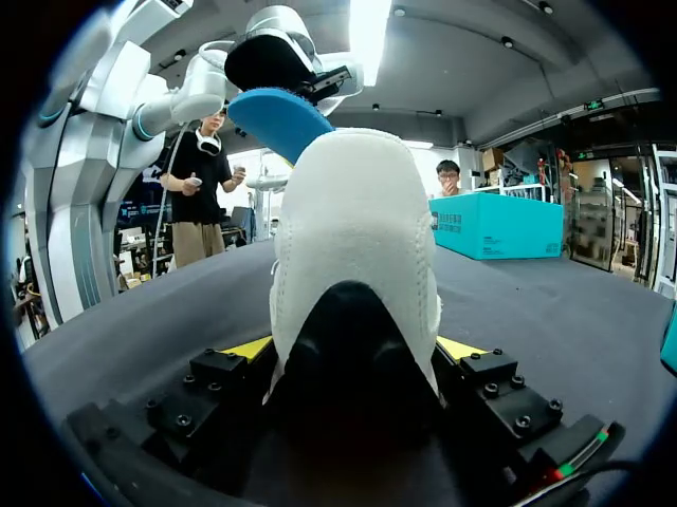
How far from the camera would you say the point at (x=527, y=134) is (centimeters)? Tell me briefly.
=> Around 272 cm.
How far is the point at (x=225, y=127) away from the point at (x=391, y=174) (centimeters)? Tell me briefly.
=> Somewhere around 630 cm.
Between the point at (x=204, y=329) and the point at (x=225, y=127), which is further from where the shot was taken? Answer in a sentence.
=> The point at (x=225, y=127) lies farther out.
How far apart, point to point, are the point at (x=315, y=338) and the point at (x=361, y=220) (centimeters)? Tell me briefly.
=> approx 4 cm
